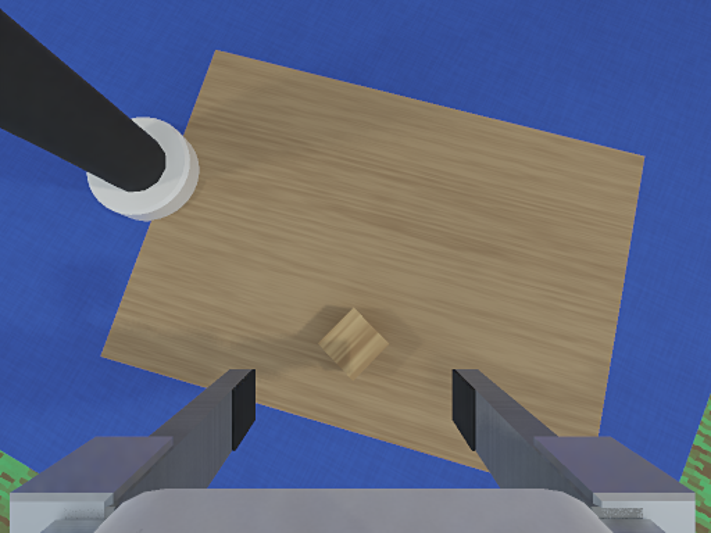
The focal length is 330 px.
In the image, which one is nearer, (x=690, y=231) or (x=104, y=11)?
(x=690, y=231)

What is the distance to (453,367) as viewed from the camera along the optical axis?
0.916 feet

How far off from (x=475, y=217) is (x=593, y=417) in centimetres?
19.1

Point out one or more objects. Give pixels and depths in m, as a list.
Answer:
- block (353, 343): 0.246 m

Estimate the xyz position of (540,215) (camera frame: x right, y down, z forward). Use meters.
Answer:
(0.166, -0.045, 0.297)

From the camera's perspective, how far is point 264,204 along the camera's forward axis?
0.301 m

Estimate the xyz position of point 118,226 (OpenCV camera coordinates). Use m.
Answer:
(-0.215, -0.036, 0.301)

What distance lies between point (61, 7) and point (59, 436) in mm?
409

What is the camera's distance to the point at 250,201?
11.86 inches

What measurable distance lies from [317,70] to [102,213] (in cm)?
24.1

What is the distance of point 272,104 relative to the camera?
0.315 m

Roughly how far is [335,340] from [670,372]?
0.931ft

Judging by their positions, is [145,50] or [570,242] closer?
[570,242]

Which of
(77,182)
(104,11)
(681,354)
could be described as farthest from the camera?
(104,11)

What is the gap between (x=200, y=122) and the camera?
1.026ft

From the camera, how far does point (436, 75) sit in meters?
0.320

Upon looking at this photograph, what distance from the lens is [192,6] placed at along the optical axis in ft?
1.094

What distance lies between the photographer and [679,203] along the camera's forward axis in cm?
30.0
